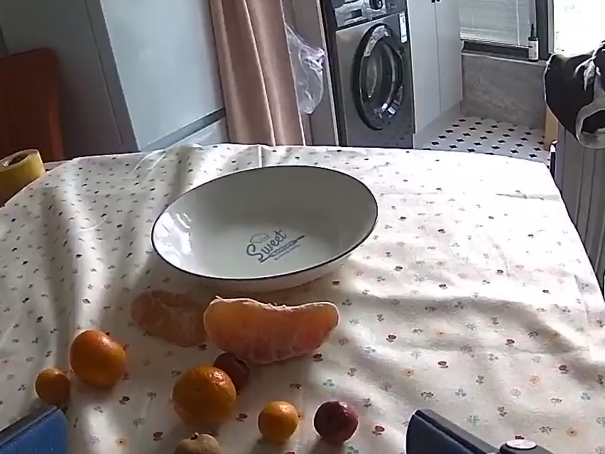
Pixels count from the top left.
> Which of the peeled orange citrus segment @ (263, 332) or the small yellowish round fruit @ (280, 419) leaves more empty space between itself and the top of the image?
the small yellowish round fruit
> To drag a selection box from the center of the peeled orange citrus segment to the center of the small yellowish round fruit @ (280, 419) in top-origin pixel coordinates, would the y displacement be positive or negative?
positive
